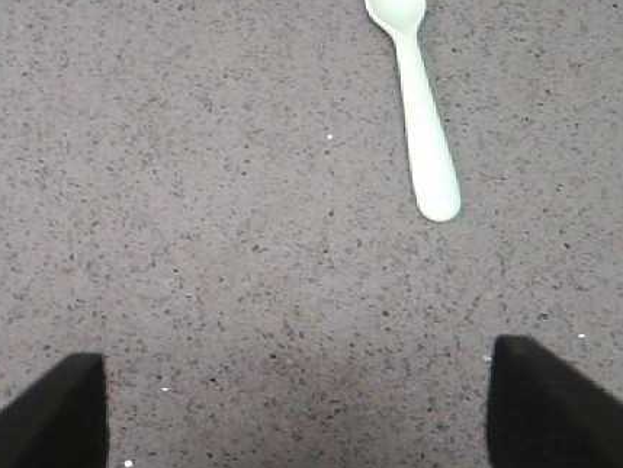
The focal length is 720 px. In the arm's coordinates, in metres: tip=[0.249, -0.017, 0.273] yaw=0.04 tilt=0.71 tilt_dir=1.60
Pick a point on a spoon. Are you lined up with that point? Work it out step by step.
Spoon: pixel (395, 5)
Going straight down, the gripper lands at: (277, 432)
Offset right in the picture: about 0.060 m
Offset up in the picture: about 0.219 m
Picture right, in the arm's axes = (cos(yaw), sin(yaw)) = (cos(0.04), sin(0.04)) = (0.999, 0.040)
Picture up, in the arm's axes = (-sin(yaw), cos(yaw)) = (-0.040, 0.999)
Move = offset right * picture right + offset up * picture up = 0.060 * (0.999, 0.040) + 0.219 * (-0.040, 0.999) = (0.051, 0.221) m
New position = tip + move = (0.249, -0.017) + (0.051, 0.221) = (0.300, 0.204) m
Distance to move = sqrt(0.051^2 + 0.221^2) = 0.227 m
Lined up (within 0.02 m)? 0.227 >= 0.02, so no
